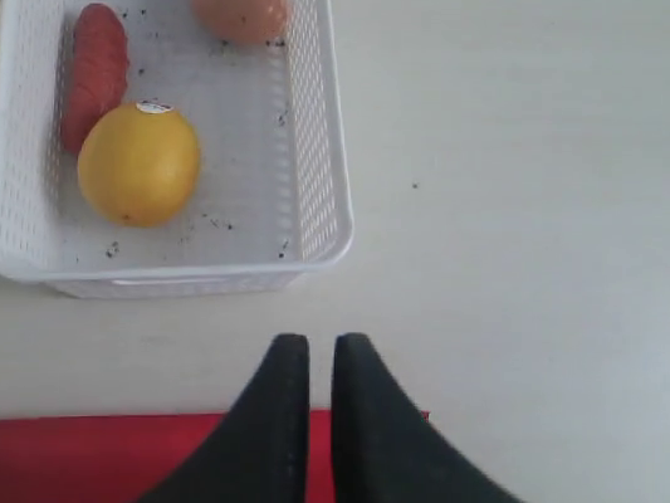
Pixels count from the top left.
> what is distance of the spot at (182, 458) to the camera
roughly 30.1 cm
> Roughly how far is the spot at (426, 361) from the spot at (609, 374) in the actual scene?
roughly 10.5 cm
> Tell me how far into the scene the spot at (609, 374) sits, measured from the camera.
roughly 35.7 cm
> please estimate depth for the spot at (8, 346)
roughly 30.6 cm
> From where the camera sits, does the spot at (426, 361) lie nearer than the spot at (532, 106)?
yep
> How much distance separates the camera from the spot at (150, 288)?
roughly 29.0 cm
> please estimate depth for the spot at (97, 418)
roughly 29.9 cm
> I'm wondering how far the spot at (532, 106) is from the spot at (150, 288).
roughly 26.3 cm
